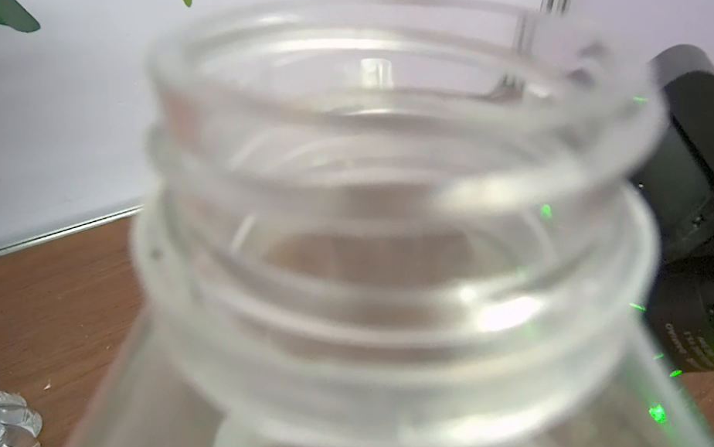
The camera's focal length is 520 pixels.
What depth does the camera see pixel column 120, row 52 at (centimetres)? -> Approximately 48.0 cm.
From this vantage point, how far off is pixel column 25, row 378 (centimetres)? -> Approximately 34.7 cm.
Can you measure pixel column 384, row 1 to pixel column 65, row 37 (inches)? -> Approximately 12.6 in.
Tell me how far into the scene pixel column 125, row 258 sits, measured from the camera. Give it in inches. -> Approximately 17.6 in.
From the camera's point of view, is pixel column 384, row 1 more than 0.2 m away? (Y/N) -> Y.
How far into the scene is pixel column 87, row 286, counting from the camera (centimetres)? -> Approximately 41.9 cm.
